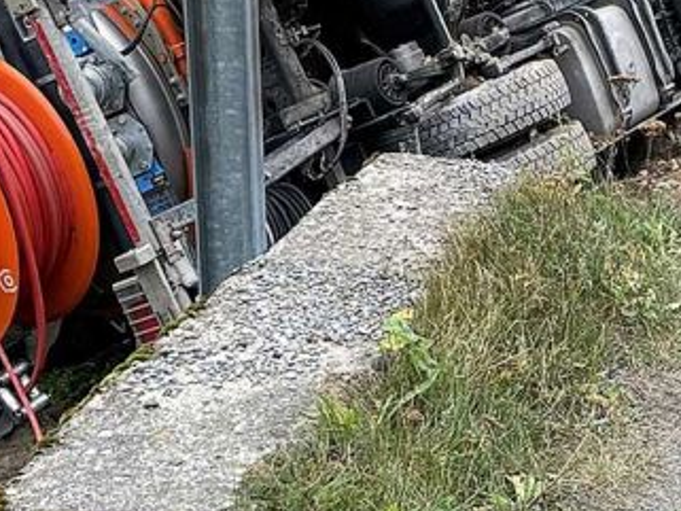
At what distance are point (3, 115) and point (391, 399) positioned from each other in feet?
7.75

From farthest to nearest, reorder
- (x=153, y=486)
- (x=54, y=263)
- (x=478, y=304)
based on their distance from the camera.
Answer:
(x=54, y=263)
(x=478, y=304)
(x=153, y=486)

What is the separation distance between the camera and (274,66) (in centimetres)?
633

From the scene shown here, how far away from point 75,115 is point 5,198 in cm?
43

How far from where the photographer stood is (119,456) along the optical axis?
3.05 metres

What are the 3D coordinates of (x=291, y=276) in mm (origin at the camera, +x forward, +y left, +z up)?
(3808, 125, -55)

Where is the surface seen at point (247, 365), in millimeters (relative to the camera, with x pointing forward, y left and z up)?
(3379, 213, -255)

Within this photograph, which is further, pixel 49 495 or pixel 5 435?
pixel 5 435

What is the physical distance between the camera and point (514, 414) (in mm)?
3255

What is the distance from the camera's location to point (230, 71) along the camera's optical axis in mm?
3904

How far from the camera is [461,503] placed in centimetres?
298

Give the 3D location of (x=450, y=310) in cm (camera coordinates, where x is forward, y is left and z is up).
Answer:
(346, -27, -13)

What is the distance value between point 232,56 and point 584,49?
423 centimetres

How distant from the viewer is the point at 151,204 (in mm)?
5517

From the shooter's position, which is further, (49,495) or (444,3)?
(444,3)

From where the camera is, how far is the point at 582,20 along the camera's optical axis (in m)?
7.88

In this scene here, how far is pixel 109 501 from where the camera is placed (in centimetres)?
290

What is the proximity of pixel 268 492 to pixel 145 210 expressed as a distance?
2.41 meters

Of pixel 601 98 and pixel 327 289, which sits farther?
pixel 601 98

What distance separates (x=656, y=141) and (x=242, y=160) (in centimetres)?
470

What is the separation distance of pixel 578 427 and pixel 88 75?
8.97ft

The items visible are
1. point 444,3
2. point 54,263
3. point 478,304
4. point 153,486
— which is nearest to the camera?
point 153,486

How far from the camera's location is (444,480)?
2.99 meters
